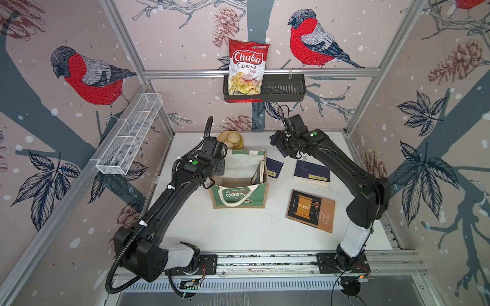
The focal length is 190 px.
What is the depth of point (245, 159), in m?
0.901
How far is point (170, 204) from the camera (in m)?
0.453
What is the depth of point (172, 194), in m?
0.461
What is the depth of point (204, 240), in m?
0.815
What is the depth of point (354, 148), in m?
1.207
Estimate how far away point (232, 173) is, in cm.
96.7
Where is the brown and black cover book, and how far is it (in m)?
(309, 209), 0.878 m
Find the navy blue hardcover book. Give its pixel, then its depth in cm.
(301, 170), 102.8 cm
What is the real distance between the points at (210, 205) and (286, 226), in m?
0.375
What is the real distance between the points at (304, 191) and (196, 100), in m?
0.792
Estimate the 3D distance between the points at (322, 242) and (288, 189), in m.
0.273
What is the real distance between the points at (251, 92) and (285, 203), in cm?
56.6
